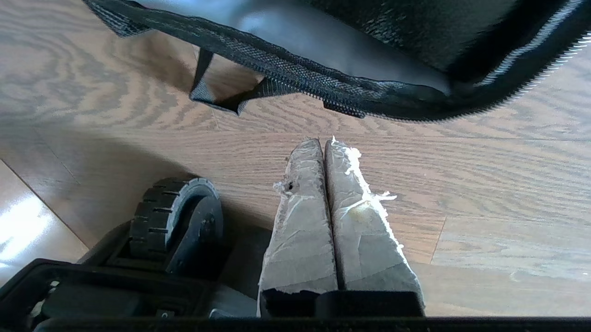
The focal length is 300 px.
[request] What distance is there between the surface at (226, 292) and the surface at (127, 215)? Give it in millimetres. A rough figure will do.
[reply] about 368 millimetres
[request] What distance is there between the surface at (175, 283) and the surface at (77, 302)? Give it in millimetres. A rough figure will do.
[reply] about 96 millimetres
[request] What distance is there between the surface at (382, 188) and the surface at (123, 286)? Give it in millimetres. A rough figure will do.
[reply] about 322 millimetres
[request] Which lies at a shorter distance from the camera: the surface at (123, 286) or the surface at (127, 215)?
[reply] the surface at (123, 286)
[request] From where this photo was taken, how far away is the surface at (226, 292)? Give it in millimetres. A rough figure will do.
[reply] about 296 millimetres
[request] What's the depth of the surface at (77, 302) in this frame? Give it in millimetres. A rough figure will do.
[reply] about 291 millimetres
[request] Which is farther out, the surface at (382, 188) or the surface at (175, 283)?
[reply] the surface at (382, 188)
